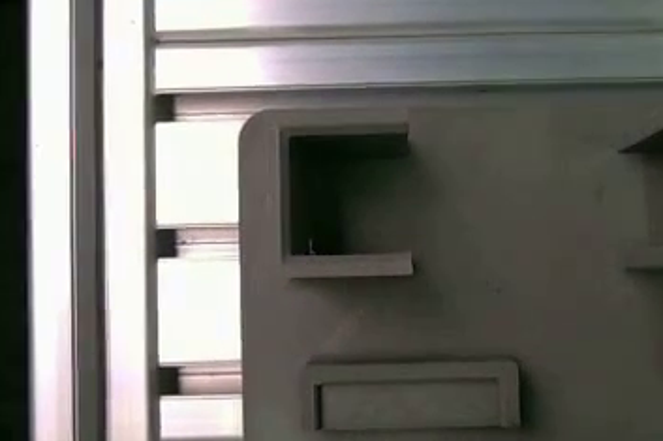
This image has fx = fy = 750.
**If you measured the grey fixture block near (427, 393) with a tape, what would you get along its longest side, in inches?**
2.2

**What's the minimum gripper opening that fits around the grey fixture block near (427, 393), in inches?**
0.7

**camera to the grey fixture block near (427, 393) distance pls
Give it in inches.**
7.9

